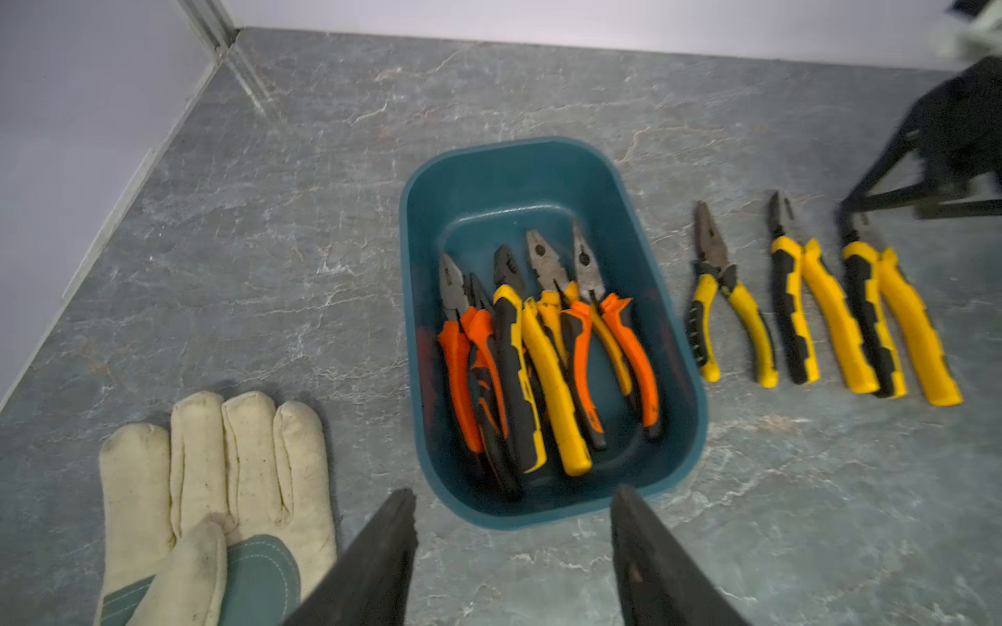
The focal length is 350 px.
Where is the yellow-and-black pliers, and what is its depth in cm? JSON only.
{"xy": [798, 259], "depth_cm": 29.3}
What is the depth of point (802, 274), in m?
0.301
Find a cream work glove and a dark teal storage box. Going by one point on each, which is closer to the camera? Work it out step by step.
Cream work glove: at (221, 549), depth ≈ 20.8 cm
Dark teal storage box: at (481, 194), depth ≈ 30.7 cm
Depths: 20.8 < 30.7
Closer: cream work glove
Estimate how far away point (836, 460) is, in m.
0.247
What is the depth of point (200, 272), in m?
0.308
